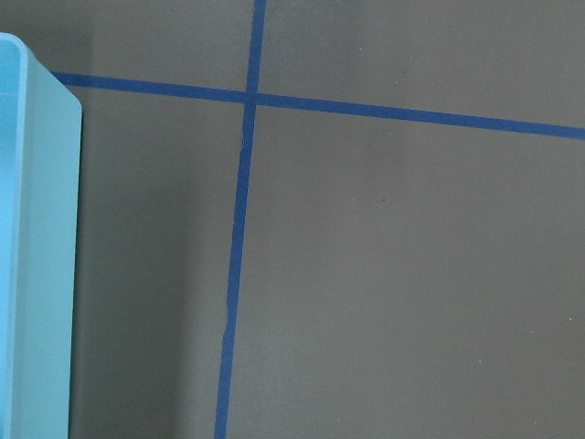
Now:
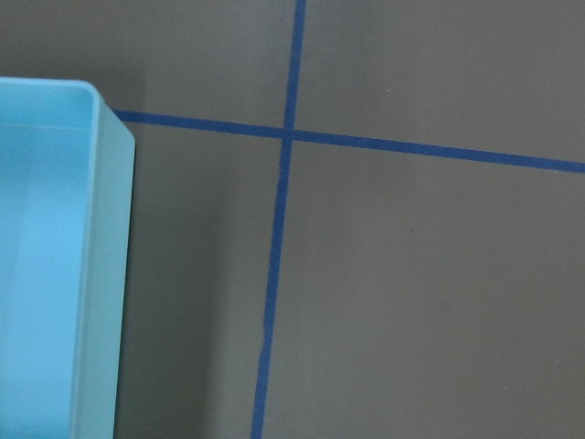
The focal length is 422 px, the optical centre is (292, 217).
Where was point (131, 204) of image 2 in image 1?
[79, 176]
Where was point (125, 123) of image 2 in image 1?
[69, 87]
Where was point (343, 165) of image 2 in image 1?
[311, 132]
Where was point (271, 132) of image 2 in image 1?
[232, 96]
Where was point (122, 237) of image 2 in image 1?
[69, 212]
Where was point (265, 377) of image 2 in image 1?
[230, 359]
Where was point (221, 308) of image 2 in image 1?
[181, 288]
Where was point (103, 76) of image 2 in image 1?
[44, 34]
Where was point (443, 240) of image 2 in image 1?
[419, 213]
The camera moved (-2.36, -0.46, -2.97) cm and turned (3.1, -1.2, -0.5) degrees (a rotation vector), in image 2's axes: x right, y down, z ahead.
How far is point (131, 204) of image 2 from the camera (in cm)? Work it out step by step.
Same point in image 1: (79, 176)
Lens distortion: small
With the camera's turn undone = (79, 176) rotated by (-3.1, 1.2, 0.5) degrees = (91, 197)
Shift in x = 91 - 131 = -40 px
Pixels from centre = 91 - 292 = -201 px
Depth = (focal length * move right - pixels from centre * move ahead) / shift = (422 * (-2.36) - (-201) * (-2.97)) / (-40) = (-995.92 - 596.97) / (-40) = -1592.89 / (-40) = 39.8 cm
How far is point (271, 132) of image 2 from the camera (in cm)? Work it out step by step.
Same point in image 1: (232, 96)
Lens distortion: small
With the camera's turn undone = (232, 96) rotated by (-3.1, 1.2, 0.5) degrees = (243, 120)
Shift in x = 243 - 271 = -28 px
Pixels from centre = 243 - 292 = -49 px
Depth = (focal length * move right - pixels from centre * move ahead) / shift = (422 * (-2.36) - (-49) * (-2.97)) / (-28) = (-995.92 - 145.53) / (-28) = -1141.45 / (-28) = 40.8 cm
